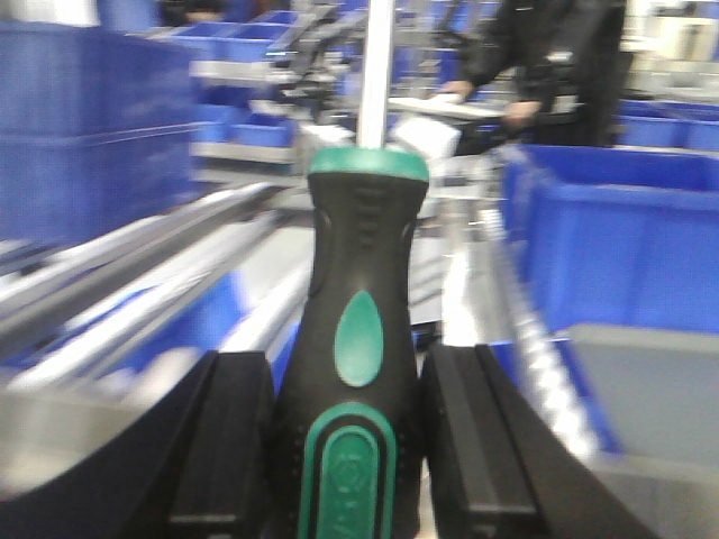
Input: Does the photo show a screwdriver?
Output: yes
